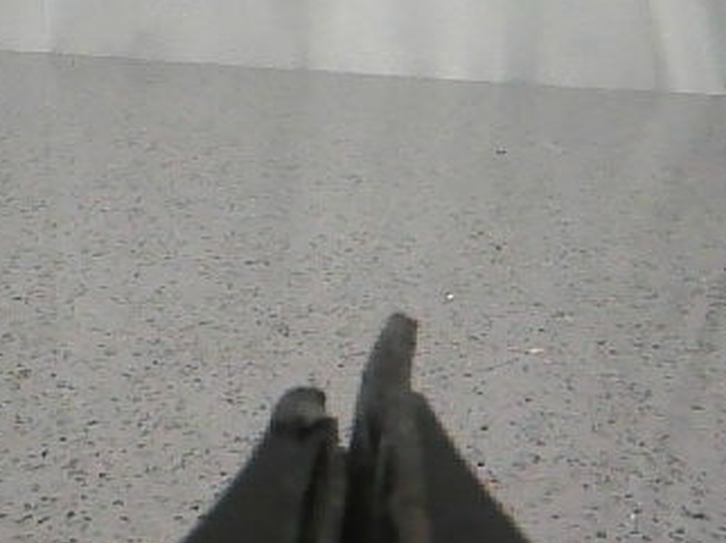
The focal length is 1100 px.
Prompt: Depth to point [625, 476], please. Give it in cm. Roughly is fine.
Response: 31 centimeters

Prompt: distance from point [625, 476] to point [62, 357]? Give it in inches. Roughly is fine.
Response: 7 inches

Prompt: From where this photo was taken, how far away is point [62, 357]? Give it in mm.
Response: 359 millimeters

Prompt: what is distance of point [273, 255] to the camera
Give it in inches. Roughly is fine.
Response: 18 inches

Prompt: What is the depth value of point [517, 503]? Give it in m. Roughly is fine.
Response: 0.30 meters

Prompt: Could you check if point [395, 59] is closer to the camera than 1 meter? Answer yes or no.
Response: yes

